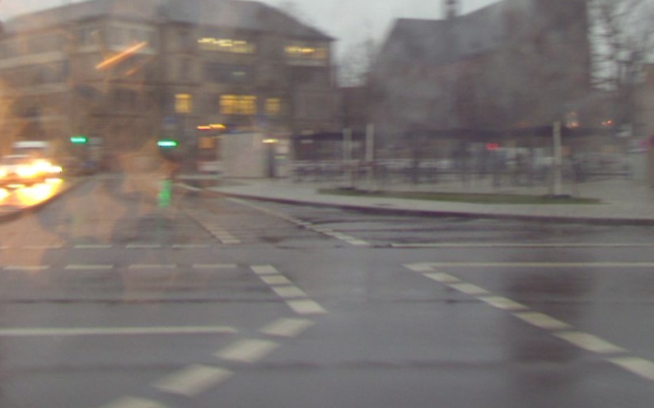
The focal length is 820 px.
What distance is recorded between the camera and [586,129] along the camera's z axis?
36.9m

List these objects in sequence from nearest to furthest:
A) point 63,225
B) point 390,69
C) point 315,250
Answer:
1. point 315,250
2. point 63,225
3. point 390,69

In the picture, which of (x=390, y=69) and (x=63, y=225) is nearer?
(x=63, y=225)

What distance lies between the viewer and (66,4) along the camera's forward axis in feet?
136

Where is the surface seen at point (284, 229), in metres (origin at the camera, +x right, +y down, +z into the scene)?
(-0.70, 0.39, 13.67)

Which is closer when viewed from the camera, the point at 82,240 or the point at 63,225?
the point at 82,240

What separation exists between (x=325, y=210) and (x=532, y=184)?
1796cm

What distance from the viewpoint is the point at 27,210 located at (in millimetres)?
16890

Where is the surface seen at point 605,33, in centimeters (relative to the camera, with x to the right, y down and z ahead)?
(2656, -1591, 7736)

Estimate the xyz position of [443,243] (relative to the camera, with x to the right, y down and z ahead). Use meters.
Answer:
(1.64, 0.52, 11.66)

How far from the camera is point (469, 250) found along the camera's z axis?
10945 mm

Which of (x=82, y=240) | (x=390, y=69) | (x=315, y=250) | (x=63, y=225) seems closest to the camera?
(x=315, y=250)

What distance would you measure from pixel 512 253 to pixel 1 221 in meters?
9.26

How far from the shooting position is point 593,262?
31.8 feet

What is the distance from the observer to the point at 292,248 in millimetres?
11036

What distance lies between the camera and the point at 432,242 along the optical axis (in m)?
11.5

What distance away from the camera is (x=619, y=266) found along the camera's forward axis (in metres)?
9.40

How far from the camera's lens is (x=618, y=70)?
79.0 meters

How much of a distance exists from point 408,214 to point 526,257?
814 cm

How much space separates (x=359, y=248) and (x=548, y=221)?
22.2ft

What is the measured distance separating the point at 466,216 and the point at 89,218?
781 centimetres

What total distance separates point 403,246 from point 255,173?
131 feet
